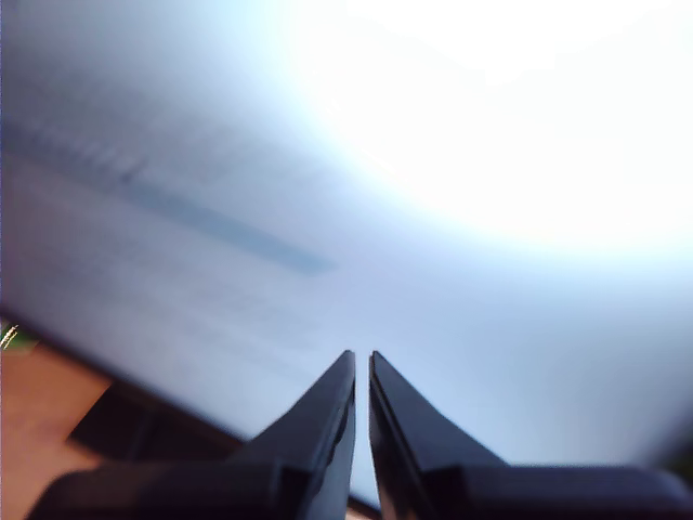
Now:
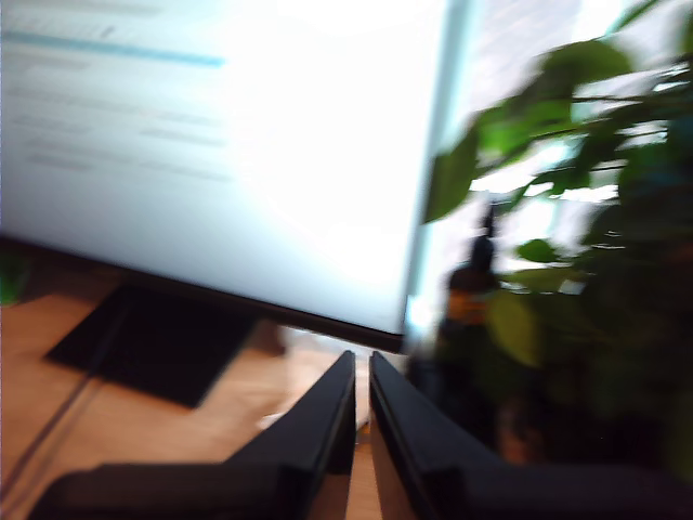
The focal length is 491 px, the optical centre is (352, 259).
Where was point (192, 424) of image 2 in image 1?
out of view
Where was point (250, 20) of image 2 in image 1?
[390, 222]
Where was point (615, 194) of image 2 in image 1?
out of view
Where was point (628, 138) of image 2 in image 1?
out of view
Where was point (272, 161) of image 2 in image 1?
hidden
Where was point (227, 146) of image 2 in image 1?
[317, 345]
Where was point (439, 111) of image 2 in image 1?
out of view
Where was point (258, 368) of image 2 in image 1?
hidden
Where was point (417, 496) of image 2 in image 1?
on the gripper
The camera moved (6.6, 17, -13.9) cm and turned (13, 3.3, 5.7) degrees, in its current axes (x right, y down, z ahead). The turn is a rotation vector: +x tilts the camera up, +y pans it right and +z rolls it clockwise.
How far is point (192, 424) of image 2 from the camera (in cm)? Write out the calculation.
Match in image 1: out of view, so can't triangulate
Estimated depth ≈ 46.2 cm
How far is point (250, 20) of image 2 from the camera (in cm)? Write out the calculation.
Match in image 1: (390, 222)
Lens distortion: small
Without the rotation = (390, 222) rotated by (-13, -3.3, -5.7) degrees = (363, 332)
Disparity in y = 332 - 20 = 312 px
Pixels from centre = 332 - 259 = 73 px
Depth = (focal length · move down - pixels from centre · move ahead) / disparity = (491 · 17 - 73 · (-13.9)) / 312 = (8347 - (-1014.7)) / 312 = 9361.7 / 312 = 30.0 cm
